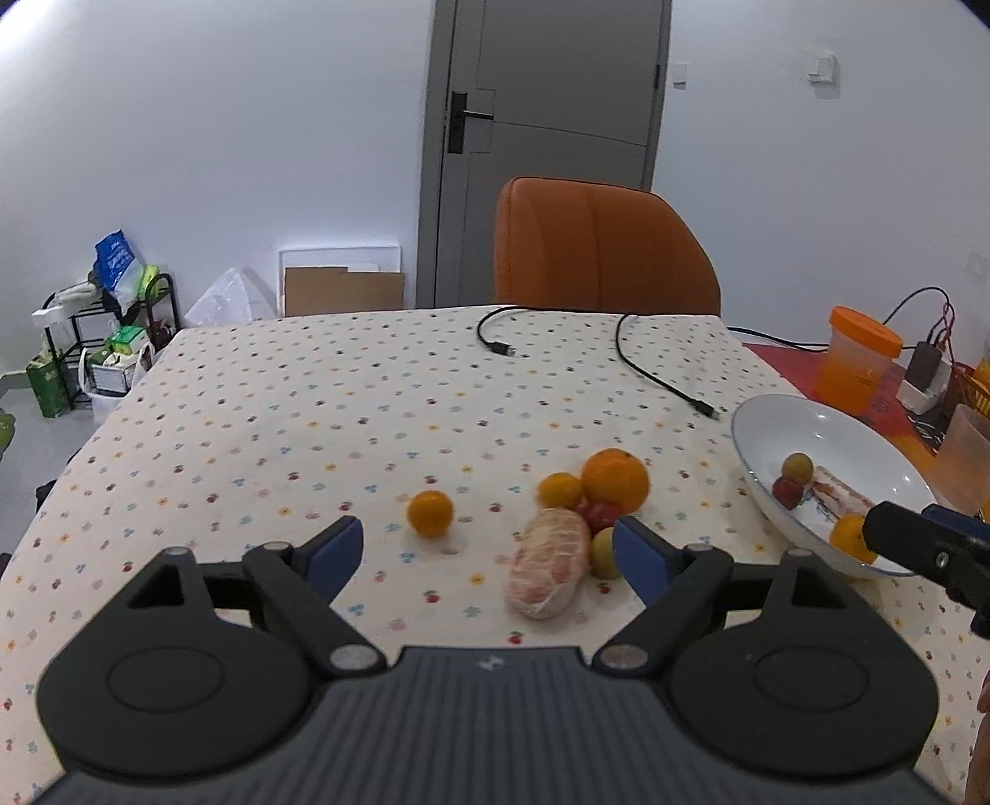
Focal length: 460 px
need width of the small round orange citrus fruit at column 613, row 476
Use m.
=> It's about 0.042 m across.
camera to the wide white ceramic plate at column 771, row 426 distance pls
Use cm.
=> That's 33.0 cm.
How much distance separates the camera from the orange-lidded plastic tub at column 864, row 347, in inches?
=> It's 14.9 in away.
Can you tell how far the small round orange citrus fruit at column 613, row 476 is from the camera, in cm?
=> 25.9 cm or so.
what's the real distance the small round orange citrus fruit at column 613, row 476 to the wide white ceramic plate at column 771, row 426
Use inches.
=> It comes to 7.0 in.
